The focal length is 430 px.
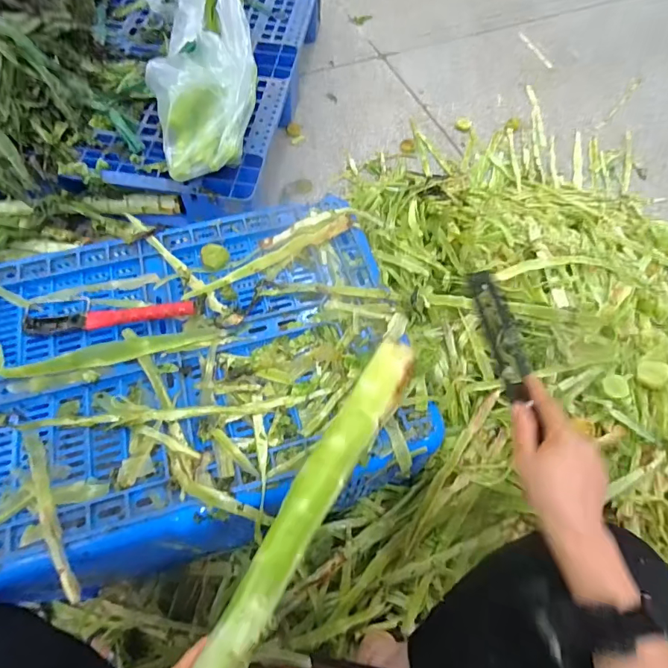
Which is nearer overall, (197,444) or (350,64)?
(197,444)

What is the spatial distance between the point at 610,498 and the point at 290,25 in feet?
4.423

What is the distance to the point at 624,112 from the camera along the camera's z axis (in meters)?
1.351

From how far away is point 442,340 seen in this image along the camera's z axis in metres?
0.687

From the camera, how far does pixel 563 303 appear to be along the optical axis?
2.203 ft

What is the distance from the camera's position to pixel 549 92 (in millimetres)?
1331

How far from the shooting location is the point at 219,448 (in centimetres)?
46.8

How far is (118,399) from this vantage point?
48.4cm

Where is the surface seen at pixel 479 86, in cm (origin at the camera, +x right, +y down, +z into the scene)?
(45.5, -77.8, 133.7)

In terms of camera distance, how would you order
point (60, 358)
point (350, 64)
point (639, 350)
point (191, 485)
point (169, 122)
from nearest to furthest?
point (191, 485) → point (60, 358) → point (639, 350) → point (169, 122) → point (350, 64)

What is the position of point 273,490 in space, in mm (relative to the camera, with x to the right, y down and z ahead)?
(-65, 166, 461)

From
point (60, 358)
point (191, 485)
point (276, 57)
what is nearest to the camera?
point (191, 485)

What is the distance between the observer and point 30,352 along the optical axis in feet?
1.675

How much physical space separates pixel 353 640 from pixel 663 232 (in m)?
1.147

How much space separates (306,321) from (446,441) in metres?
0.287

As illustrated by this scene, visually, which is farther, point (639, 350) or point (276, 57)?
point (276, 57)

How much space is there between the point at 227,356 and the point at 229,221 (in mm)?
206

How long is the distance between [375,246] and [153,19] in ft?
3.142

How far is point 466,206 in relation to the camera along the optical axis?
87.8cm

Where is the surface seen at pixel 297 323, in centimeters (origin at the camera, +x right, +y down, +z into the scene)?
(-4.7, -1.3, 54.2)

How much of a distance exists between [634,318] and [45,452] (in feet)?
2.804

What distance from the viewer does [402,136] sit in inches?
48.10

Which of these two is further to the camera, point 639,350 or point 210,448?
point 639,350
